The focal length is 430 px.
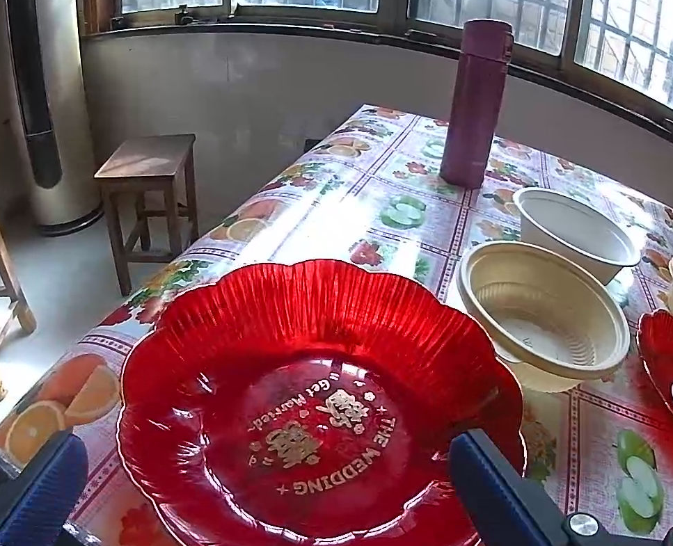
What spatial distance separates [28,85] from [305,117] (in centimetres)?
112.7

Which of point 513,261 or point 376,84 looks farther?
point 376,84

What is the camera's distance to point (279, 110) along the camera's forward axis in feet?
4.978

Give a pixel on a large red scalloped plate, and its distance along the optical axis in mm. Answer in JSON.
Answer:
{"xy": [316, 408], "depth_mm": 238}

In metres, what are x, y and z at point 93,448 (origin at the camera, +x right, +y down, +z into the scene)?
(-0.124, 0.091, 0.184)

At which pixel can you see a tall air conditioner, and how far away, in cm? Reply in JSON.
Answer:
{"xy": [41, 46], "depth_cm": 120.8}

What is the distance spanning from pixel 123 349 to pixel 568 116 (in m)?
1.424

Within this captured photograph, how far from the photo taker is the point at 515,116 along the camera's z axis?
1257mm

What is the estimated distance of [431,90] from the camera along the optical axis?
51.66 inches

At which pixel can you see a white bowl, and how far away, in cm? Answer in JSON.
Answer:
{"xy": [576, 235], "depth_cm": 43.8}

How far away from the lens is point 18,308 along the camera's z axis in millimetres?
1104

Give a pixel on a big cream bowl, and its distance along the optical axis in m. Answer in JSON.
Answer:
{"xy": [542, 314], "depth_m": 0.340}

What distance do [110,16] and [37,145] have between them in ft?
2.340

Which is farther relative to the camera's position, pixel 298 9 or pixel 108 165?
pixel 298 9

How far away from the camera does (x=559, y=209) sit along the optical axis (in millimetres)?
444

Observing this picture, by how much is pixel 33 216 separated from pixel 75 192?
29.2cm

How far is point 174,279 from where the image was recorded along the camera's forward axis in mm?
306

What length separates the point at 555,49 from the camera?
1293 mm

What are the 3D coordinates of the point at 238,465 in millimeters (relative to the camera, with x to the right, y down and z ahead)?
(-48, 99, 200)

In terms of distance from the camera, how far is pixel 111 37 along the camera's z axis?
149.0 cm

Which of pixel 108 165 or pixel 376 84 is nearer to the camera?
pixel 108 165
